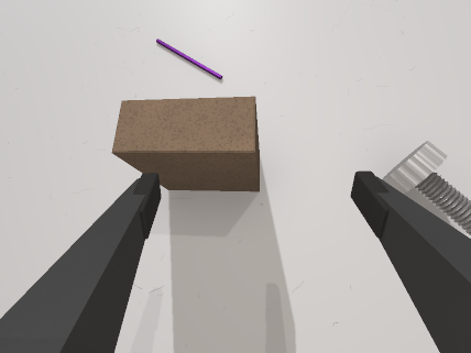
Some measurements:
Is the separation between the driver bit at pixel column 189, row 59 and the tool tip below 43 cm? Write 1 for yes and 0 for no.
1
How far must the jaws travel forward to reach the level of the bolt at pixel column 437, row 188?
6.6 cm.
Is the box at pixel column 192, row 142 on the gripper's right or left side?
Left.
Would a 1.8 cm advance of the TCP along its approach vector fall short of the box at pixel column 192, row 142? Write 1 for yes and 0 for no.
1
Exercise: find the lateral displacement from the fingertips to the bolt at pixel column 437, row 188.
11.9 cm to the right.
